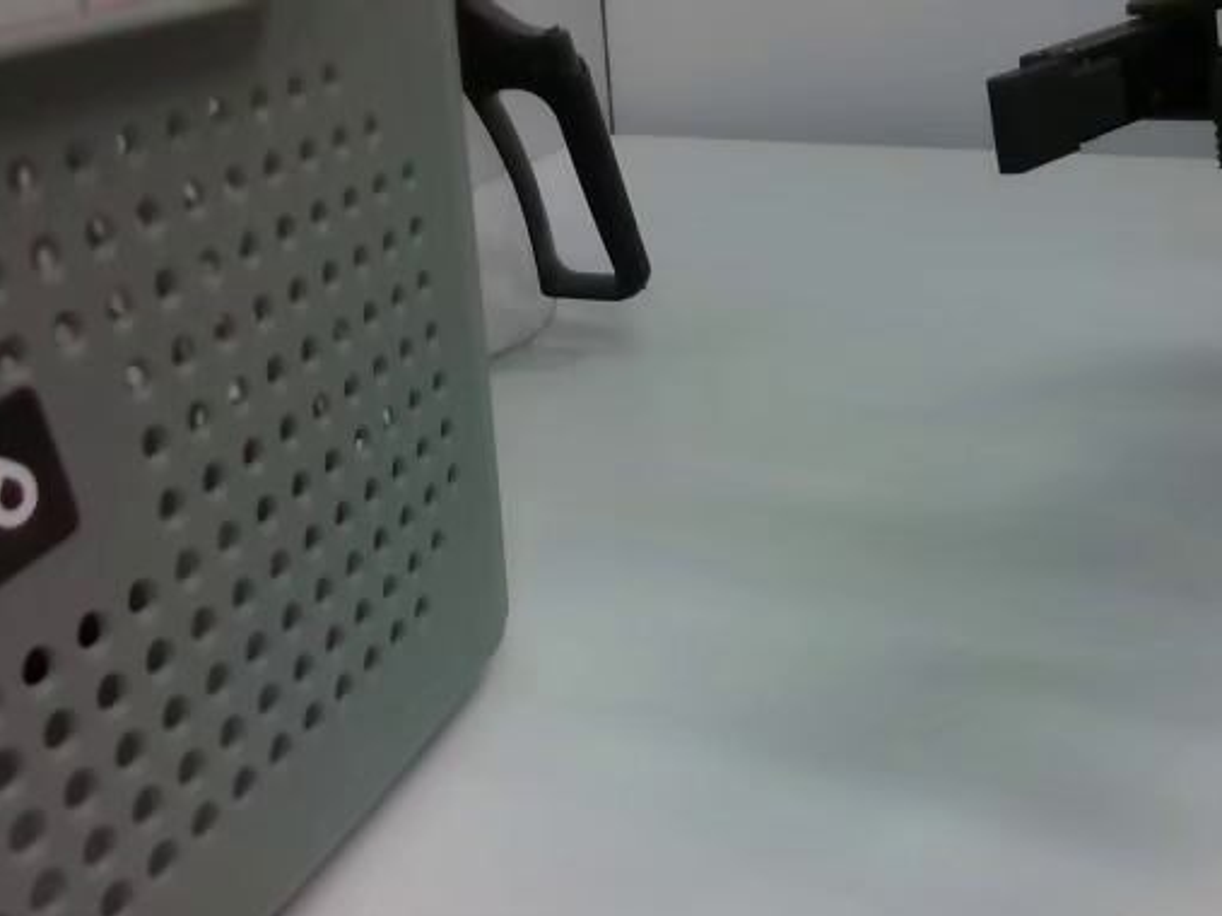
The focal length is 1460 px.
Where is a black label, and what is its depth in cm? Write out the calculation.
Pixel: (37, 512)
Endpoints: (38, 406), (38, 560)
Span in the image = 560 - 406 = 154 px
Actual span ~ 2.0 cm
Distance from the camera = focal length * actual span / span in the image = 1460 * 2.0 / 154 = 19.0 cm
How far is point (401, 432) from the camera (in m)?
0.278
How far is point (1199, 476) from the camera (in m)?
0.430
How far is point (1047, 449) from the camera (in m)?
0.451
